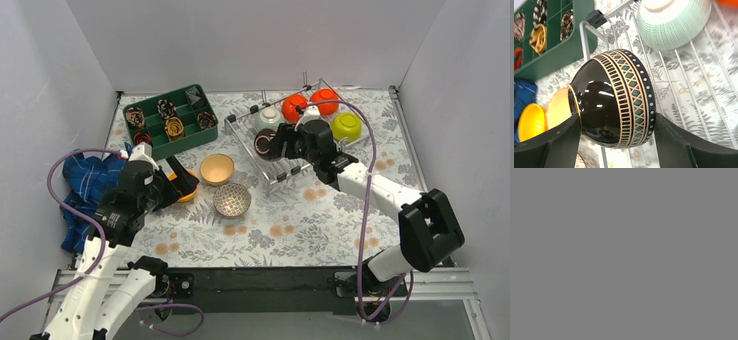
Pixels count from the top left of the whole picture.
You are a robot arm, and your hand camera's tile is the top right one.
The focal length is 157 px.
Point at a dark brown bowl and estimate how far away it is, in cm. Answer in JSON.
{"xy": [612, 99], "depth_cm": 12.8}
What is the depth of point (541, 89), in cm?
49.7
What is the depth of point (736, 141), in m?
0.21
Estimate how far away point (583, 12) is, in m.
0.35
